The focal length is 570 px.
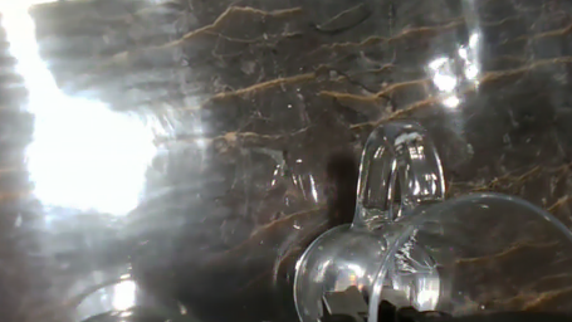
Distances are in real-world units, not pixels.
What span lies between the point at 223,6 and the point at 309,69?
6.3 cm

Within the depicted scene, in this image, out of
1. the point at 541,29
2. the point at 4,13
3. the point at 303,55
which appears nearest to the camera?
the point at 4,13

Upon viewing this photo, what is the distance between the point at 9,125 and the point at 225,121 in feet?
0.379

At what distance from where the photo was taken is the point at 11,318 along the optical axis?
11.35 inches

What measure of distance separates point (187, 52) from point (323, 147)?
0.098m

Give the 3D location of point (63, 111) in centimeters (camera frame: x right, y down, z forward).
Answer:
(-12.0, -2.7, 30.5)

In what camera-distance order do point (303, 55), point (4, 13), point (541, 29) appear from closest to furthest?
point (4, 13) < point (303, 55) < point (541, 29)

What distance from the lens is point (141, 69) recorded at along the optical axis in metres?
0.319

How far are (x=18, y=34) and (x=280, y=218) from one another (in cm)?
17.5

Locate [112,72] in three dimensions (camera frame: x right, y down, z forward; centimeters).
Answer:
(-9.6, -4.9, 31.4)

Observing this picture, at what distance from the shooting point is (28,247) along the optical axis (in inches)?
11.56

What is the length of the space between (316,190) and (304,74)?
0.070 meters

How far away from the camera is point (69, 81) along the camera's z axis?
0.307 m

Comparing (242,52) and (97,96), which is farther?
(242,52)

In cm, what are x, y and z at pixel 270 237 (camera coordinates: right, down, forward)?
(-0.9, 4.4, 33.0)

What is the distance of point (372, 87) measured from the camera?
0.357 meters

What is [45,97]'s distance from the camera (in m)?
0.303

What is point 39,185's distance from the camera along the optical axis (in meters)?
0.298

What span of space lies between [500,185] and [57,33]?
0.937 feet

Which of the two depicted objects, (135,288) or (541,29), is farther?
(541,29)

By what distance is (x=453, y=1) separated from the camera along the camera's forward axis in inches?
14.92

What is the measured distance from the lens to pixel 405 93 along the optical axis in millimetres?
363
